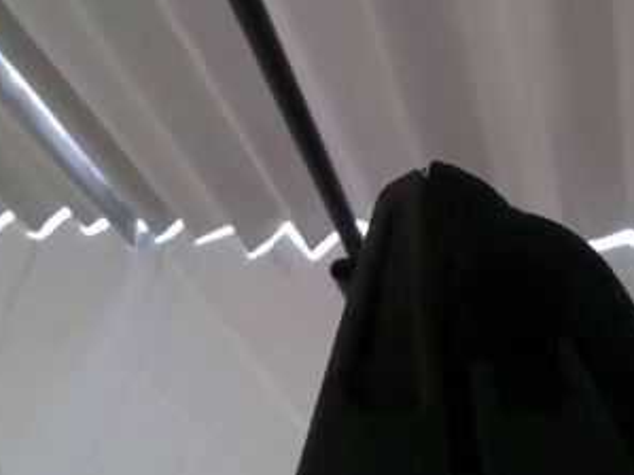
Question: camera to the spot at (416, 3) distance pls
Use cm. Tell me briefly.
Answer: Approximately 105.0 cm.

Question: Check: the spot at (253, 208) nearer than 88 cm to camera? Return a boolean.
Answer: False

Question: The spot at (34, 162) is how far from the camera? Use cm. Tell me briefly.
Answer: Depth: 179.6 cm.

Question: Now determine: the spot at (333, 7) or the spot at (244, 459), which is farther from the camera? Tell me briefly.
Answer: the spot at (244, 459)

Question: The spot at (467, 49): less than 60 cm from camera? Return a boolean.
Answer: False

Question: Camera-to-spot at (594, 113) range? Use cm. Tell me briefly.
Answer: Its depth is about 113.3 cm.

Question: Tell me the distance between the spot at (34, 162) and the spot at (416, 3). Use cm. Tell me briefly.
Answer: Straight line: 115.5 cm.

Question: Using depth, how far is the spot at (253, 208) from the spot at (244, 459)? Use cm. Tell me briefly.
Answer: 56.1 cm

